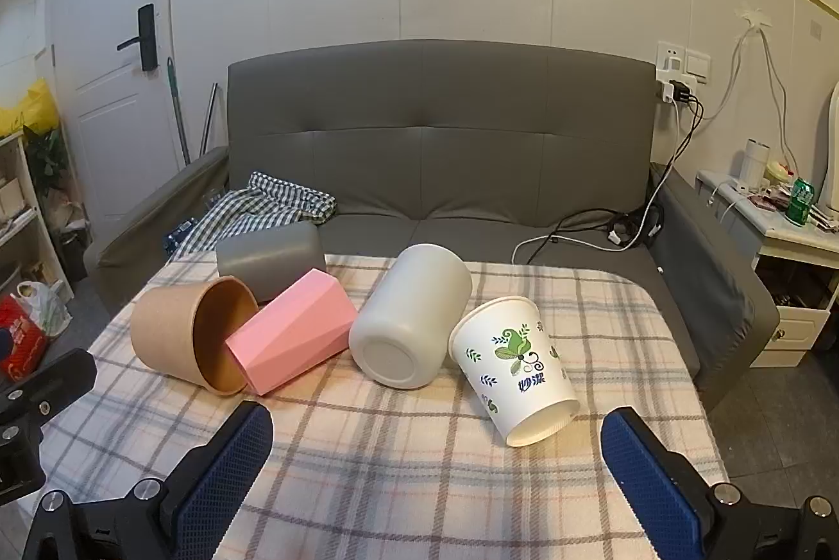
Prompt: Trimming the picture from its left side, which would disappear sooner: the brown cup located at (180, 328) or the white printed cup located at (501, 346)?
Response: the brown cup

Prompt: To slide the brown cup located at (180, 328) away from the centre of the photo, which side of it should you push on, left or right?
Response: right

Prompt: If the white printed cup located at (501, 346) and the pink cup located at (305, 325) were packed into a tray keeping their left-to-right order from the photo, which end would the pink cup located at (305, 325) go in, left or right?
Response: left

